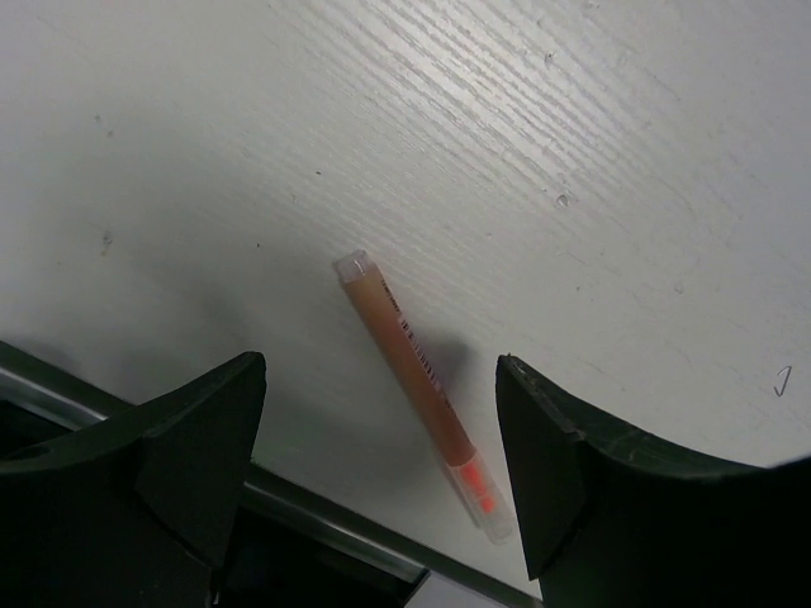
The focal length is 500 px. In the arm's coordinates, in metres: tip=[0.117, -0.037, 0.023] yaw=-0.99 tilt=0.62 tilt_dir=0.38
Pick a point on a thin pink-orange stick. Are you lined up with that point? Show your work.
Thin pink-orange stick: at (395, 336)
Where the gripper would land, going straight down: (374, 350)
Error right in the picture ~ 0.007 m
Error up in the picture ~ 0.005 m
Picture right, in the arm's axes = (cos(yaw), sin(yaw)) = (cos(-0.99), sin(-0.99)) = (0.549, -0.836)
Picture up, in the arm's axes = (-sin(yaw), cos(yaw)) = (0.836, 0.549)
Move = error right * picture right + error up * picture up = 0.007 * (0.549, -0.836) + 0.005 * (0.836, 0.549) = (0.008, -0.003) m
New position = tip + move = (0.117, -0.037) + (0.008, -0.003) = (0.125, -0.040) m
Length of the move = sqrt(0.008**2 + (-0.003)**2) = 0.009 m
Lined up (within 0.02 m)? 0.009 < 0.02, so yes
